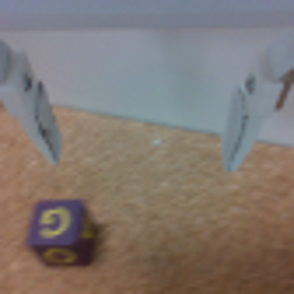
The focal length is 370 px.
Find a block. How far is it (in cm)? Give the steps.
Position in the image: (61, 232)
Endpoints: (63, 201), (63, 264)
Size in pixels = 264 - 201 = 63 px
Real size ~ 4.2 cm
Distance = focal length * real size / size in pixels = 370 * 4.2 / 63 = 24.7 cm
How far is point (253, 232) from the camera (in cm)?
26.2
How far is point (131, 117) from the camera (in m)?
0.347
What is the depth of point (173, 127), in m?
0.334
